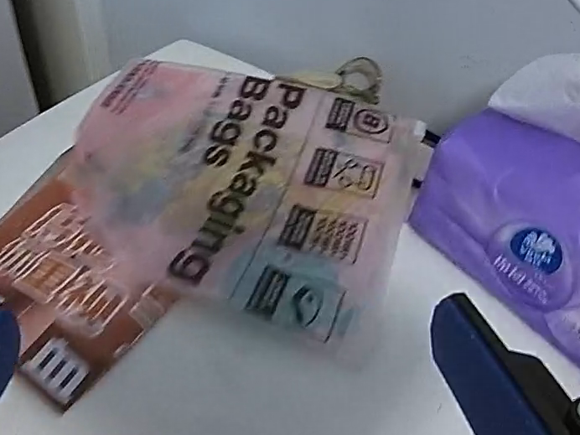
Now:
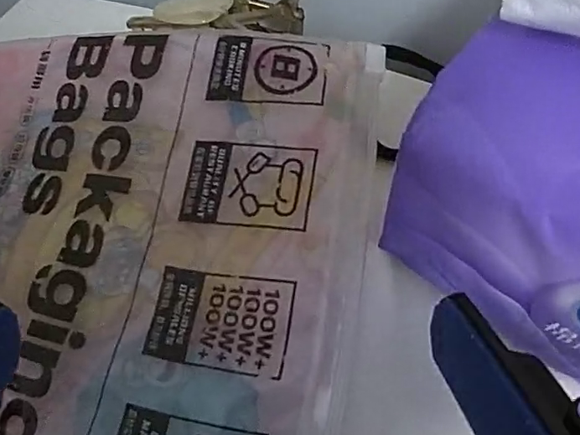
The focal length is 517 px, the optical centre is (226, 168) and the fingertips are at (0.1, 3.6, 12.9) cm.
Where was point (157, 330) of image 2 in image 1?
[286, 233]
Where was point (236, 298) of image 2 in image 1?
[332, 224]
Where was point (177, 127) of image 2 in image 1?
[306, 138]
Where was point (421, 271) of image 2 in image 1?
[428, 238]
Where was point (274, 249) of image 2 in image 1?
[356, 205]
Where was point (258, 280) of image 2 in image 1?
[346, 217]
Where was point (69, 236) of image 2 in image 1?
[234, 180]
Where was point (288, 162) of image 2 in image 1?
[367, 166]
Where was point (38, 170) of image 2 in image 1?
[213, 142]
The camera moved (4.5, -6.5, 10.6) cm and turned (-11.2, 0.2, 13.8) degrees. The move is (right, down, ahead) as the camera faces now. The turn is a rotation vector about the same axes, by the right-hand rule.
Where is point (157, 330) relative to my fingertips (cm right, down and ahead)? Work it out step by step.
Same point in image 1: (286, 233)
Lens distortion: small
With the camera's turn undone = (286, 233) rotated by (11.2, -0.2, -13.8) degrees = (286, 117)
Parallax in y = 117 - 330 = -213 px
Pixels from centre = 117 - 168 = -51 px
Depth = (focal length * move down - pixels from centre * move ahead) / parallax = (517 * (-6.5) - (-51) * 10.6) / (-213) = (-3360.5 - (-540.6)) / (-213) = -2819.9 / (-213) = 13.2 cm
Right of the camera ≈ -1.8 cm
Down from the camera ≈ 4.3 cm
From the fingertips = (right, down, depth) - fingertips = (-1.8, 4.3, 13.2) - (0.1, 3.6, 12.9) = (-1.9, 0.7, 0.3) cm
Is that point where the fingertips would close? yes
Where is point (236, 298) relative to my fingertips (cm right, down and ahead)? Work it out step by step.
Same point in image 1: (332, 224)
Lens distortion: small
With the camera's turn undone = (332, 224) rotated by (11.2, -0.2, -13.8) degrees = (329, 97)
Parallax in y = 97 - 298 = -201 px
Pixels from centre = 97 - 168 = -71 px
Depth = (focal length * move down - pixels from centre * move ahead) / parallax = (517 * (-6.5) - (-71) * 10.6) / (-201) = (-3360.5 - (-752.6)) / (-201) = -2607.9 / (-201) = 13.0 cm
Right of the camera = (x - centre x) * depth / focal length = (236 - 226) * 13.0 / 517 = 0.3 cm
Down from the camera = (y - centre y) * depth / focal length = (298 - 168) * 13.0 / 517 = 3.3 cm
From the fingertips = (right, down, depth) - fingertips = (0.3, 3.3, 13.0) - (0.1, 3.6, 12.9) = (0.2, -0.3, 0.1) cm
Is that point where the fingertips would close? yes
